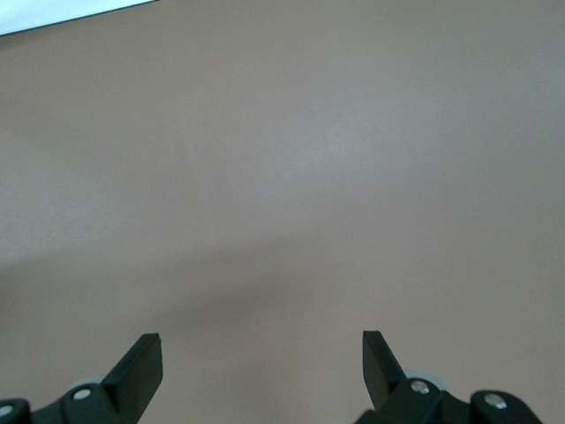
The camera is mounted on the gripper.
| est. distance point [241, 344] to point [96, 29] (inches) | 25.2 |
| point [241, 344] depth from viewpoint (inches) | 25.8 |
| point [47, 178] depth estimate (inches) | 25.1 |
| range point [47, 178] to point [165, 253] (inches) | 10.4 |
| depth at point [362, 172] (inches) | 24.5 |
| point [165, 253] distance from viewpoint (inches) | 25.4 |
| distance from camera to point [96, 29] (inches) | 24.2 |
